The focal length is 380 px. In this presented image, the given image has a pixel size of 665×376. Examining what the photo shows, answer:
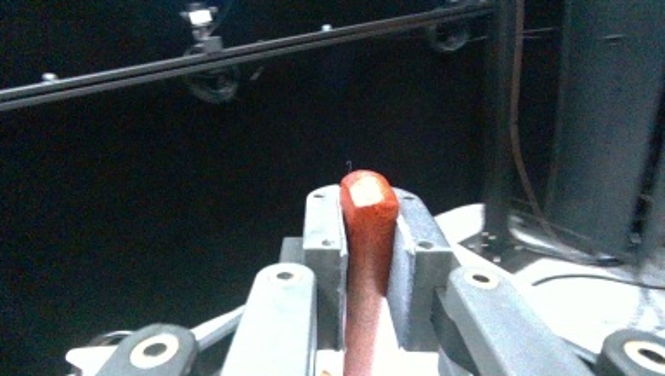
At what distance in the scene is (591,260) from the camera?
1.48 m

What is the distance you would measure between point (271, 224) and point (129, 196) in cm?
41.1

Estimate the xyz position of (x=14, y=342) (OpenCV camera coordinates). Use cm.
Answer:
(-80.7, 39.2, 92.9)

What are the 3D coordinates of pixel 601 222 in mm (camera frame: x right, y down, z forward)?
(993, 128, 1403)

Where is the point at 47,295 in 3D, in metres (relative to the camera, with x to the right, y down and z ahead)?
(-0.723, 0.273, 0.930)

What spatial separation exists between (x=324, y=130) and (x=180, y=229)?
1.673ft

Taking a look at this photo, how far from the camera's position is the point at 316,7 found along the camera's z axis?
102.1cm

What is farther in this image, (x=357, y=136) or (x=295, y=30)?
(x=357, y=136)

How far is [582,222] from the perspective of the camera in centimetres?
145.1

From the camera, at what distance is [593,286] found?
4.641ft

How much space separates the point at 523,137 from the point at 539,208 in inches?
12.06

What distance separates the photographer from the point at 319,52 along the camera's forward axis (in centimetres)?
106.6

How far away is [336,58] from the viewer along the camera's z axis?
1.10 m

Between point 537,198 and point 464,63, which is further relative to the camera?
point 537,198

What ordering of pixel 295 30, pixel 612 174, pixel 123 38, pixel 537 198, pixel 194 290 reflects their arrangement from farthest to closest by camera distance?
pixel 537 198, pixel 612 174, pixel 194 290, pixel 295 30, pixel 123 38

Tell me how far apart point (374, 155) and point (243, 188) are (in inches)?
18.32

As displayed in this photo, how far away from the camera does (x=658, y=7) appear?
1100mm

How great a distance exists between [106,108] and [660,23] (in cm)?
152.2

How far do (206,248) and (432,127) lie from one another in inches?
34.62

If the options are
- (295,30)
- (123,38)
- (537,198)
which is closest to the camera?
(123,38)

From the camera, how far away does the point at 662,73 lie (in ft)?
3.73

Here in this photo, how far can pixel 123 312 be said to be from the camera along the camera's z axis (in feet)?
3.39

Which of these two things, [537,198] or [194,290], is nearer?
[194,290]
